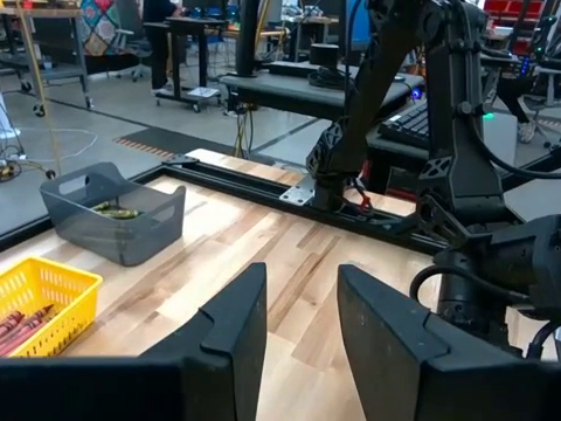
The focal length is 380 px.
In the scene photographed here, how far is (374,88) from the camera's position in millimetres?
518

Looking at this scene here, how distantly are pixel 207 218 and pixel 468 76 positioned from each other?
1.498 ft

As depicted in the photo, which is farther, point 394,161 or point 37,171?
point 37,171

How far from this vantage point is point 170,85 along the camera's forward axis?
15.592 ft

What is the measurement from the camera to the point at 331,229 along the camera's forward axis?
0.673m

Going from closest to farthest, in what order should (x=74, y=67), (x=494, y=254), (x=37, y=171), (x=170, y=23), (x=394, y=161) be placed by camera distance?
1. (x=494, y=254)
2. (x=394, y=161)
3. (x=37, y=171)
4. (x=170, y=23)
5. (x=74, y=67)

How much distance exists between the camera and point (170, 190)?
754mm

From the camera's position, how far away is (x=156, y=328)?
0.441 metres

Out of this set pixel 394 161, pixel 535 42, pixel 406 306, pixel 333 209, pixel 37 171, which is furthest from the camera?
pixel 535 42

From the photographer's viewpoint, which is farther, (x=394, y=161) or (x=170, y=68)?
(x=170, y=68)

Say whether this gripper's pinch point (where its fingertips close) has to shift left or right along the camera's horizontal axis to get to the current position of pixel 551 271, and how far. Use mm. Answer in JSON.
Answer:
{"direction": "right", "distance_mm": 189}

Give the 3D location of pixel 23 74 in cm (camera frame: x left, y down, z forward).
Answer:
(314.4, -166.8, 451.4)

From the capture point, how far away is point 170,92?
4601 mm

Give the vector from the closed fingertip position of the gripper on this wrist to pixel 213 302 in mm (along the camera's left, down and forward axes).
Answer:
(21, -1, -32)

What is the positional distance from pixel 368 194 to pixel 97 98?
466.0 cm

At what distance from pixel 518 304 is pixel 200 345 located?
0.322 metres

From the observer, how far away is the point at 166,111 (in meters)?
4.277

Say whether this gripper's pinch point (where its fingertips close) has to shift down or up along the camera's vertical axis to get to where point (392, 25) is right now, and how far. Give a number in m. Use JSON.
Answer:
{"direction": "up", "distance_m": 0.230}

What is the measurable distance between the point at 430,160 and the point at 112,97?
16.244 feet

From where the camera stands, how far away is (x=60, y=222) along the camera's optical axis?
564 millimetres

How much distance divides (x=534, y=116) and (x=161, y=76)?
410.8cm

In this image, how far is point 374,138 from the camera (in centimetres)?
93.9

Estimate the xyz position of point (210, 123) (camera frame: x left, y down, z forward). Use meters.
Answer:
(0.741, -0.923, 4.002)

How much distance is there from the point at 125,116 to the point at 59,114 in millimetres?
701

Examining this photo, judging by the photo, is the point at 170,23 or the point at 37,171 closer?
the point at 37,171

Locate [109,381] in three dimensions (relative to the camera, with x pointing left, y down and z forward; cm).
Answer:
(1.6, 1.6, 3.4)

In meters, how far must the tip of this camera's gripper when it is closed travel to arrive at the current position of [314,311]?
0.396
